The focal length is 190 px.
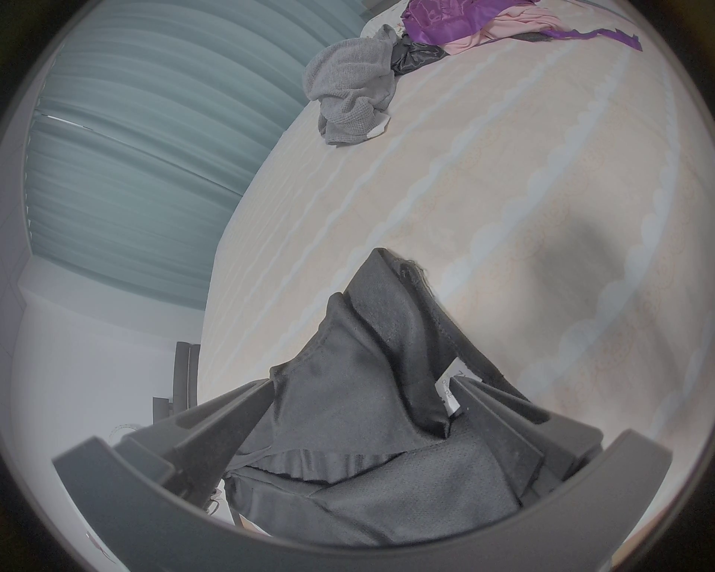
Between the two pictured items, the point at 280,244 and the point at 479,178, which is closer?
the point at 479,178

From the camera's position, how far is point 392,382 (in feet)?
0.348

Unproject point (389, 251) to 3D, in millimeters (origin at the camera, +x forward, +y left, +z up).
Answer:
(154, -27, 28)

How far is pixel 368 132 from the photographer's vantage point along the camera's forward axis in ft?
0.688

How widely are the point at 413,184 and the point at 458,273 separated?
93 millimetres

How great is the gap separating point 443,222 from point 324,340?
0.130 metres

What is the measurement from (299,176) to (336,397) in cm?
39.3

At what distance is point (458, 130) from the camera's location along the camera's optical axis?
0.133 meters

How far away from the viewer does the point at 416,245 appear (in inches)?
5.48

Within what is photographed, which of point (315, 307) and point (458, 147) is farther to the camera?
point (315, 307)

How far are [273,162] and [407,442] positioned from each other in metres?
0.901

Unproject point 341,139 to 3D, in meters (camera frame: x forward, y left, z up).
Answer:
(0.234, 0.022, 0.208)

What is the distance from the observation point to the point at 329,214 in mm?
231

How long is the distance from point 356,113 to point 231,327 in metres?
0.485

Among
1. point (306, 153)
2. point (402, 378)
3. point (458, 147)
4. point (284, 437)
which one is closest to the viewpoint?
point (402, 378)

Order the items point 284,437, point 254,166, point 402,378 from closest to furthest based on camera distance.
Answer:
point 402,378 → point 284,437 → point 254,166

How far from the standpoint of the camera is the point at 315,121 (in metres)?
0.447

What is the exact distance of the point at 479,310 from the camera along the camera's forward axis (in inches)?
3.93

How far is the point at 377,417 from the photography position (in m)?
0.106

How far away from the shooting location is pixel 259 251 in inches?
15.36

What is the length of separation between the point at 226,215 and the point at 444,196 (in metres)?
1.713

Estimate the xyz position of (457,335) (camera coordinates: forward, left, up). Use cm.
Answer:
(10.3, -5.8, -2.9)
